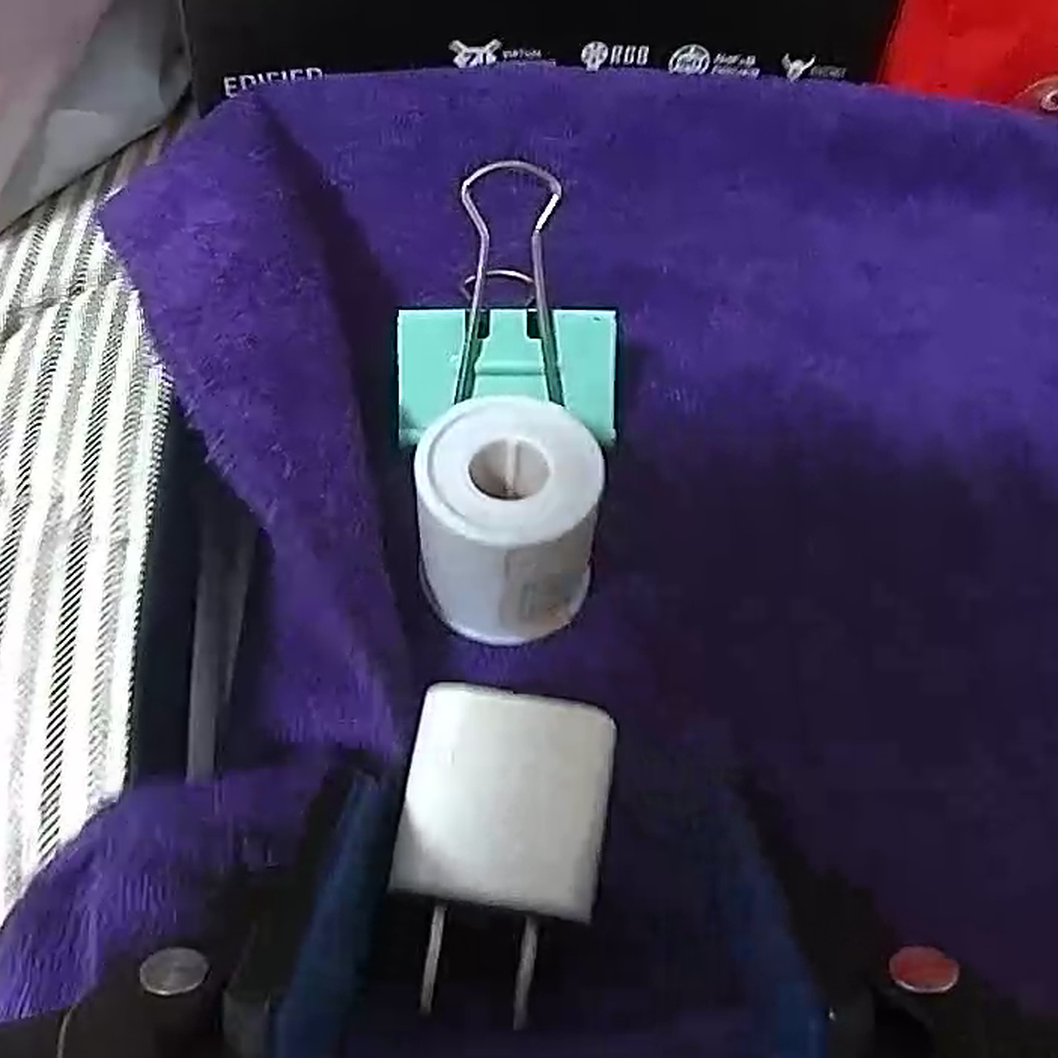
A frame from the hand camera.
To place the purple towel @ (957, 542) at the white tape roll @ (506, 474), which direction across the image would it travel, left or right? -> left
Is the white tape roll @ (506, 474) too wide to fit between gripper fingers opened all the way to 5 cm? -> no
